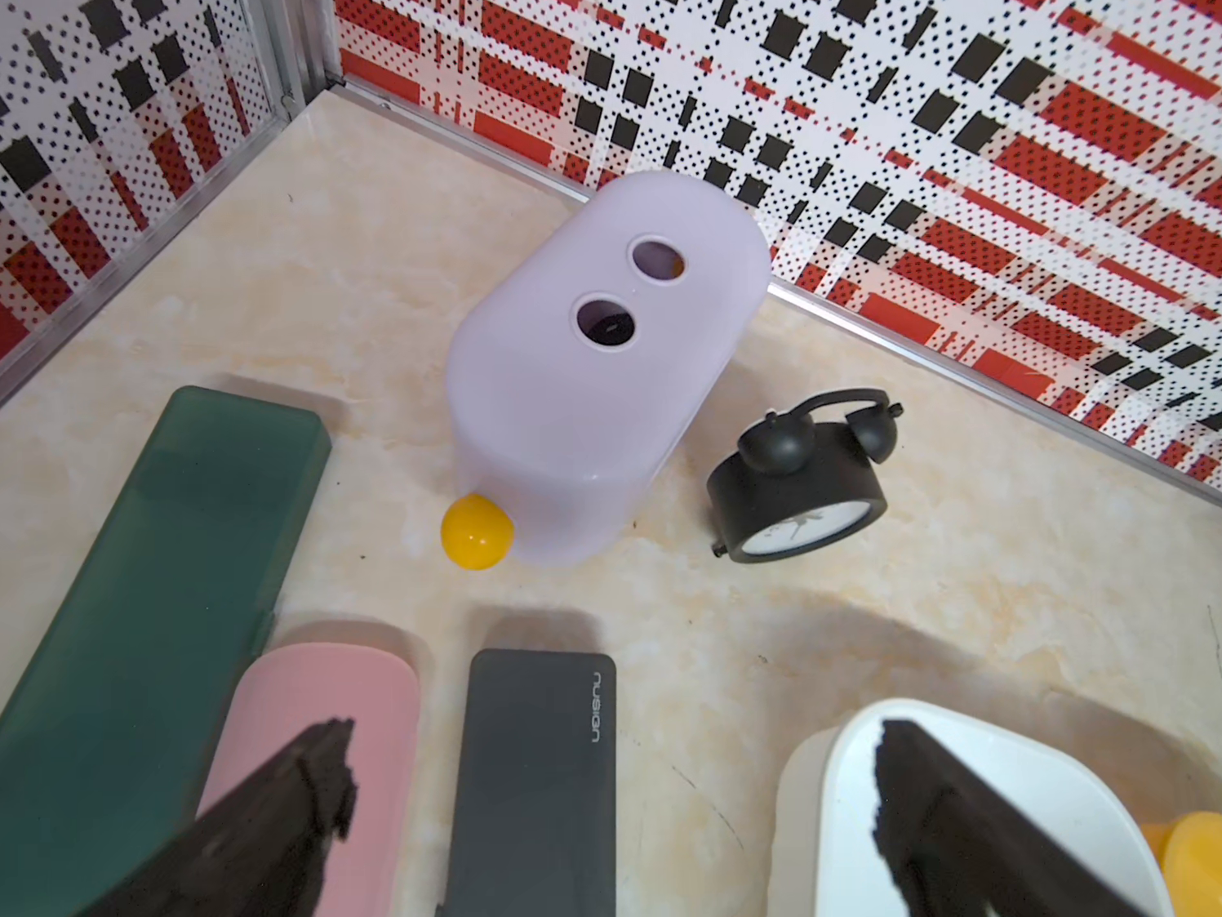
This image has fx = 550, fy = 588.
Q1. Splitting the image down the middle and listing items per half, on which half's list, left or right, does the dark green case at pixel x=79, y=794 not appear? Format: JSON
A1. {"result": "right"}

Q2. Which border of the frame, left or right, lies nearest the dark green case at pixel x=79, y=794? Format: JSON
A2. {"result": "left"}

